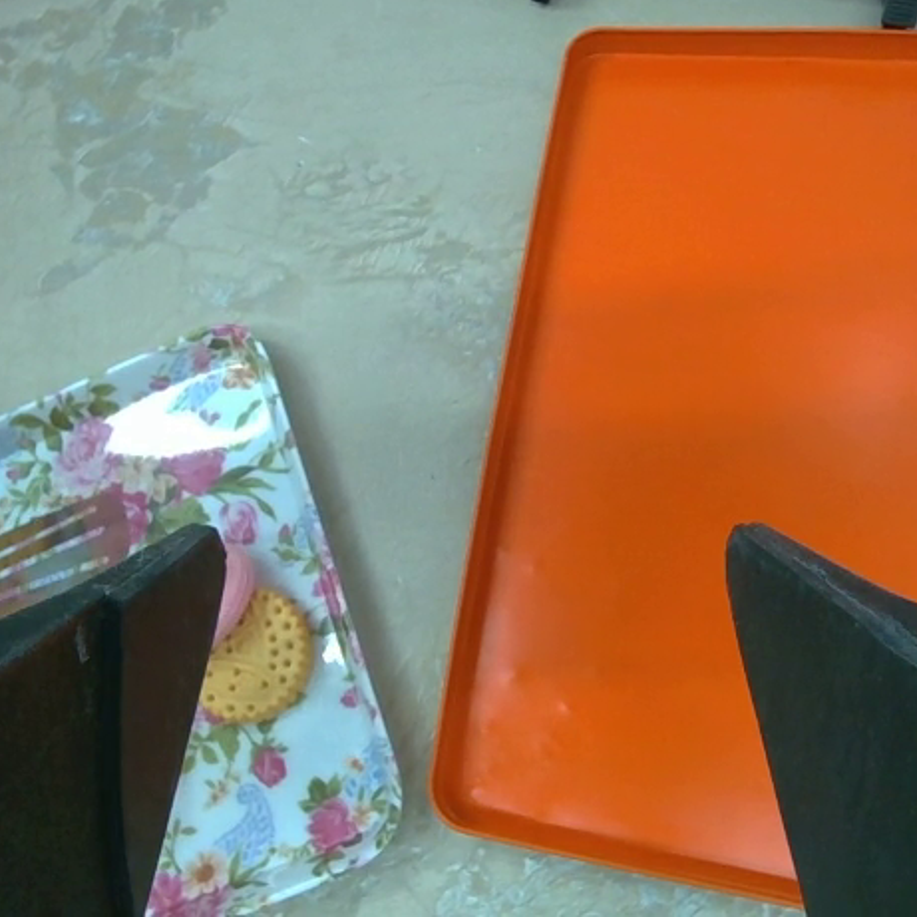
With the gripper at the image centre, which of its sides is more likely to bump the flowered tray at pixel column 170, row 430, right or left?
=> Left.
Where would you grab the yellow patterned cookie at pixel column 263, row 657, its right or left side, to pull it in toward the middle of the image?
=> Right.
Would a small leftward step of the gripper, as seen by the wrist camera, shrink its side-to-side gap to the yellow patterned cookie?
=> Yes.
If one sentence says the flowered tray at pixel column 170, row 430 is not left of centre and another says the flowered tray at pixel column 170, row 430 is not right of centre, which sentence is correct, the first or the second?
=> The second.
